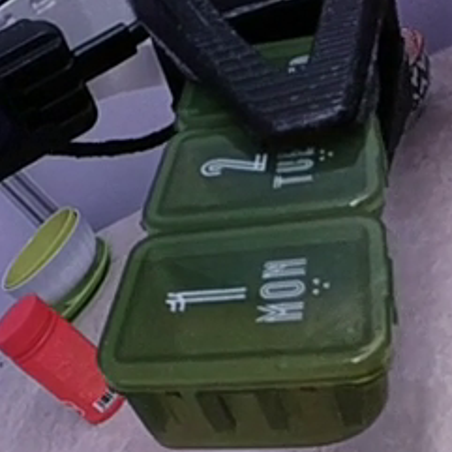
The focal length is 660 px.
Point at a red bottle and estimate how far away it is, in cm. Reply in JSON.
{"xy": [34, 334], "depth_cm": 46.1}
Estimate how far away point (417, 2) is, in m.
0.640
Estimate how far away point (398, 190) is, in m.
0.471
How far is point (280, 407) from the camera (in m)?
0.084
